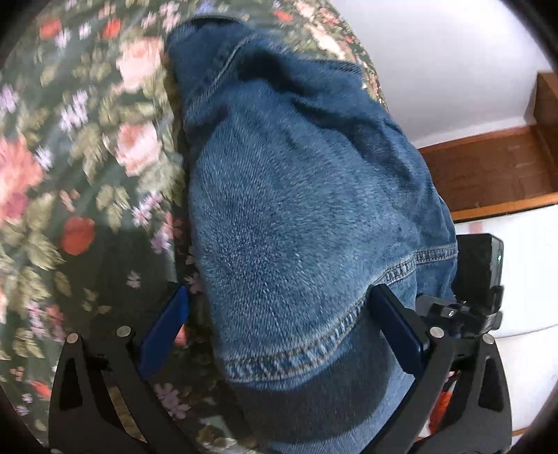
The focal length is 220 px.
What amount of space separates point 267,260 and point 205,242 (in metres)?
0.03

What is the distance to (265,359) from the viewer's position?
3.01 inches

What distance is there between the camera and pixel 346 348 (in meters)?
0.09

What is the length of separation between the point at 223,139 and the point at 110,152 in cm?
7.1

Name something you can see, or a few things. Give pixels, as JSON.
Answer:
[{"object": "wooden ledge", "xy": [488, 174]}, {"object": "dark floral cloth", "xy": [87, 139]}]

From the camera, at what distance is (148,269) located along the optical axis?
0.10 m

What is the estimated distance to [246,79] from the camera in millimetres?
105

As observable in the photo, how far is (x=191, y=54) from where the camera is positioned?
0.10 metres

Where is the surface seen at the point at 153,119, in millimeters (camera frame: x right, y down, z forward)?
(-78, -66, 105)

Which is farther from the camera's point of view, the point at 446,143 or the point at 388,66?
the point at 446,143

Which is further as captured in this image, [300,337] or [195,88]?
[195,88]

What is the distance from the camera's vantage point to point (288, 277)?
0.09m

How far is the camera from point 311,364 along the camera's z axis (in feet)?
0.26

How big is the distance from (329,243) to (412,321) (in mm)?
52

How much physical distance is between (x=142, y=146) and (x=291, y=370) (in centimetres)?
14.3

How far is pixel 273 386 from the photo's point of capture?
0.08 meters

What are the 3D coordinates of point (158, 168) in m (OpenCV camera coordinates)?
(-0.073, -0.034, 0.112)

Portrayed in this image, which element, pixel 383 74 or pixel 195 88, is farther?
pixel 383 74
